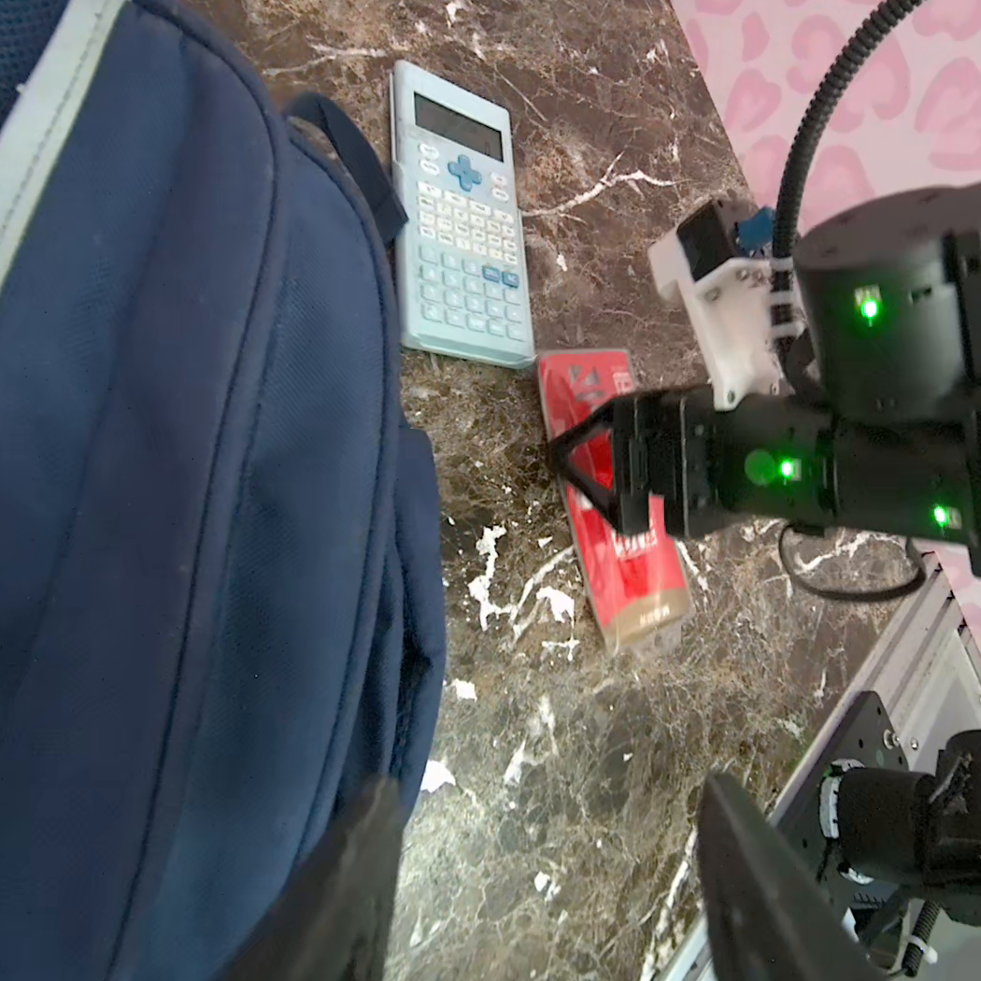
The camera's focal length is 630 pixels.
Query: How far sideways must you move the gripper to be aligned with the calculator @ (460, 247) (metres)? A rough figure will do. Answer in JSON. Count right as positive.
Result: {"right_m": -0.04}
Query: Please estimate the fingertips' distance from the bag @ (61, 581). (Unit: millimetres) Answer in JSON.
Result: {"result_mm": 110}
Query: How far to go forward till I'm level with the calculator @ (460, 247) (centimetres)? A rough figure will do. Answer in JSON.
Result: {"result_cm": 30}
